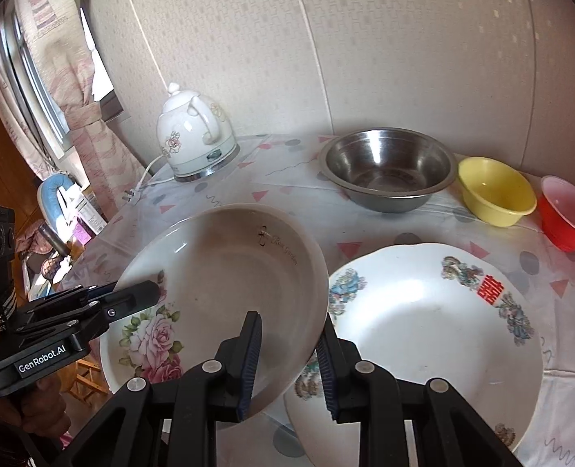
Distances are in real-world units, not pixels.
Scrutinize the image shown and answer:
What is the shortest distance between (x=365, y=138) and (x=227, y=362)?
1.133 ft

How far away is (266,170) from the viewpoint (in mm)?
417

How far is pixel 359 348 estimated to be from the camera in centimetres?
17.1

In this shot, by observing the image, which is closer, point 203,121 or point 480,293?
point 480,293

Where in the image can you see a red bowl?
(571, 215)

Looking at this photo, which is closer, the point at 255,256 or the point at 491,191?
the point at 255,256

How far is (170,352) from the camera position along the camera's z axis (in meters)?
0.136

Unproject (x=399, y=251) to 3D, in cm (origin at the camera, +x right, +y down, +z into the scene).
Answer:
(9.5, 1.4, 19.8)

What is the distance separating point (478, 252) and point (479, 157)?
0.147 m

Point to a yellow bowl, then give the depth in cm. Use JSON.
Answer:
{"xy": [495, 195], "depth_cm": 25.3}

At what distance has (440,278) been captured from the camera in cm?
17.9

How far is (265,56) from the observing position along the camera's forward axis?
15.51 inches

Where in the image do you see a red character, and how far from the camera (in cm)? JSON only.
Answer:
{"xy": [490, 289], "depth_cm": 15.3}

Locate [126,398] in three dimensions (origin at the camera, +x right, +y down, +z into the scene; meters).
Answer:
(-0.049, 0.049, 0.052)

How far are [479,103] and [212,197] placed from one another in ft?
1.603

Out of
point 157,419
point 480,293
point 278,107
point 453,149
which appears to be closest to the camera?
point 157,419

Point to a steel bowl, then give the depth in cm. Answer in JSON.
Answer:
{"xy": [386, 166], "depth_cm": 33.3}

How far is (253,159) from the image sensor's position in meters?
0.459

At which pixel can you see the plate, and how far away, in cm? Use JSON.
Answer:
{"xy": [227, 281], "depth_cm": 16.4}

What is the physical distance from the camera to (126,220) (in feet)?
1.459

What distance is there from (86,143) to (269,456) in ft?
2.462

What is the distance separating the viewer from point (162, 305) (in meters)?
0.162
